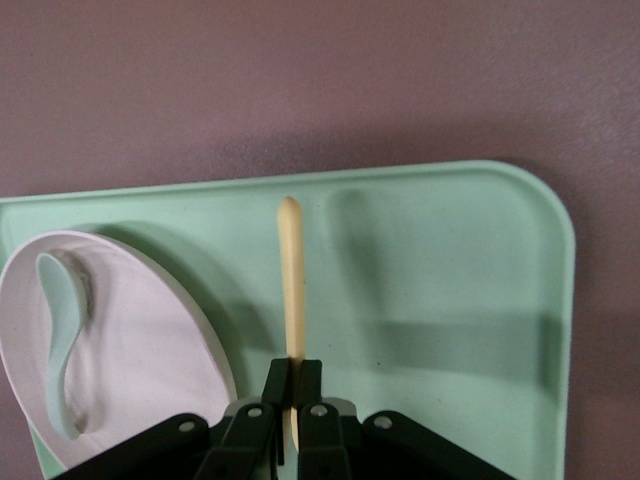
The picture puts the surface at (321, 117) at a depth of 17.3 centimetres.
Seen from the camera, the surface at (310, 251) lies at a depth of 19.0 centimetres.
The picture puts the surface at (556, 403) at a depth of 15.7 centimetres.
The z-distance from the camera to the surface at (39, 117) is 24.5 centimetres.
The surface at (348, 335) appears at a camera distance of 19.2 centimetres.
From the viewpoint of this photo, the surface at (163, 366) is 24.7 centimetres away.
